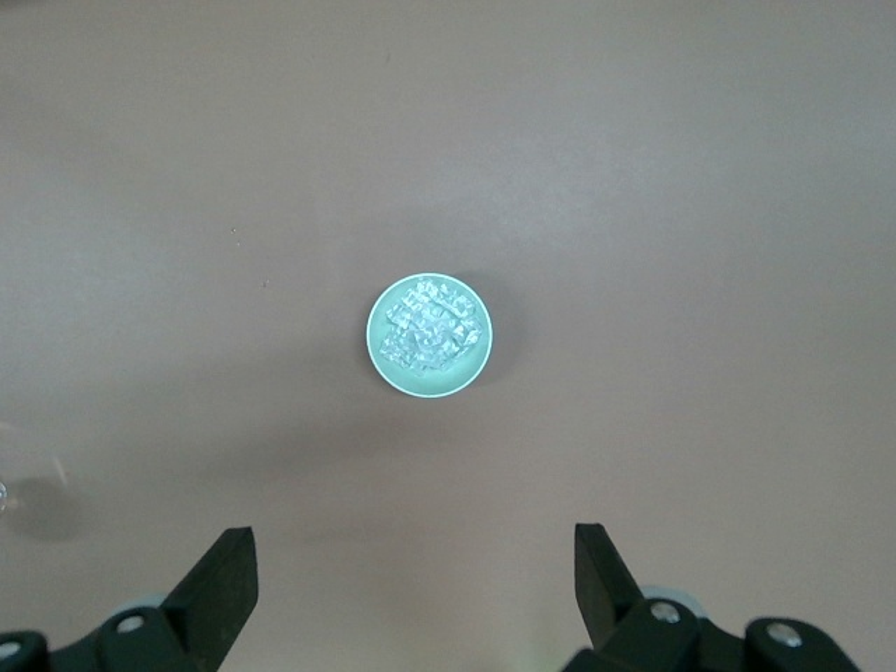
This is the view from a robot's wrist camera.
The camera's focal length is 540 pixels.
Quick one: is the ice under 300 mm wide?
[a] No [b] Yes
b
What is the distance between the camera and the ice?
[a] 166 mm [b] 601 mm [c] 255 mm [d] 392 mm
b
